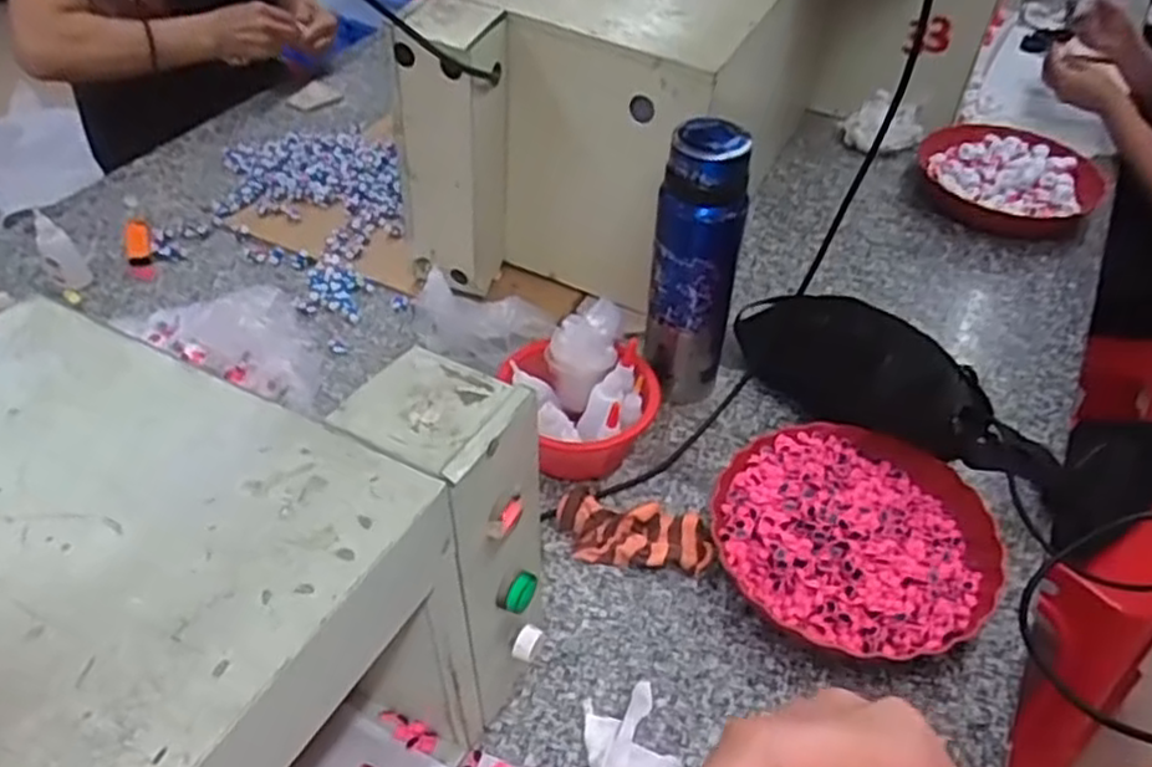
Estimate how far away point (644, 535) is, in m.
0.750
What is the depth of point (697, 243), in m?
0.779
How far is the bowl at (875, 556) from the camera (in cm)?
75.6
